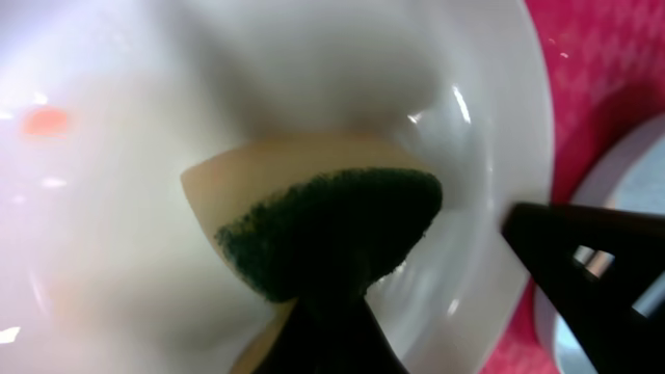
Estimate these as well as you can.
Q1. Which one is more distant from the lens: the point at (605, 106) or the point at (34, 315)?
A1. point at (605, 106)

Q2. Less than 40 mm between the lens and the point at (273, 26)? (yes/no)
A2. No

Q3. How far does the camera sit from the point at (41, 184)? Measure in mm.
A3. 68

